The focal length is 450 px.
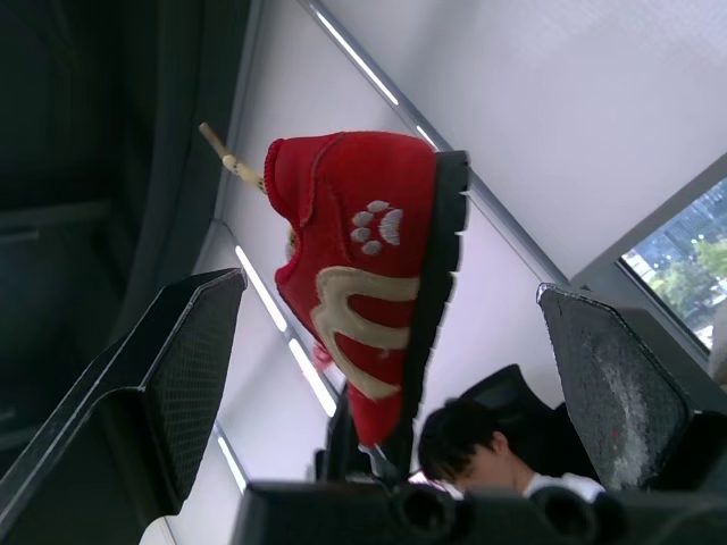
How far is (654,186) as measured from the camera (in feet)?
2.704

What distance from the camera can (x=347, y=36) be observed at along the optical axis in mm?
1258

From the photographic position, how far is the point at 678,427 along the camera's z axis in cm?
6.2

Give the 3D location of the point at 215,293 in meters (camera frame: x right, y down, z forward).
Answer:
(-0.029, 0.004, 0.086)

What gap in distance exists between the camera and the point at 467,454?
864 millimetres

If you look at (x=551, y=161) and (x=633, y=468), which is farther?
(x=551, y=161)

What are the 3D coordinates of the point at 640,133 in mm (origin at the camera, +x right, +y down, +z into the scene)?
(516, -261, 813)

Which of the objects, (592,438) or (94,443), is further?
(592,438)

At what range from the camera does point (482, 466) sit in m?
0.862

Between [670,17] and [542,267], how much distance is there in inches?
20.25

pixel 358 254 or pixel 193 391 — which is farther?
pixel 358 254

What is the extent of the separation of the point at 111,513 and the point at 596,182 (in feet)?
3.280

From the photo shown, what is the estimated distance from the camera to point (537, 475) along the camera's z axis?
897mm

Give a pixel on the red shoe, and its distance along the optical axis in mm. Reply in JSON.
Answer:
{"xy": [364, 285], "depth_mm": 139}

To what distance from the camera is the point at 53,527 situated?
0.051 m

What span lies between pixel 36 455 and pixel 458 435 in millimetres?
907

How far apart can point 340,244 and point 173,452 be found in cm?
7.8

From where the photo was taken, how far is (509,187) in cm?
103.1
